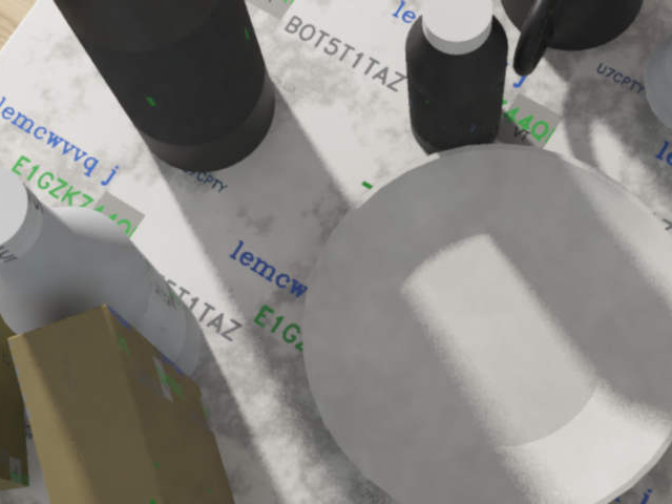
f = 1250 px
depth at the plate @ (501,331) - 61.8 centimeters
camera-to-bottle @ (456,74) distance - 55.4 centimeters
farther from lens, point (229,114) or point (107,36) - Point (229,114)
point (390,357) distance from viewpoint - 61.9 centimeters
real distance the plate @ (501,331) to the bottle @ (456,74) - 13.7 centimeters
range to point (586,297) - 61.9 centimeters
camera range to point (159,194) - 65.7 centimeters
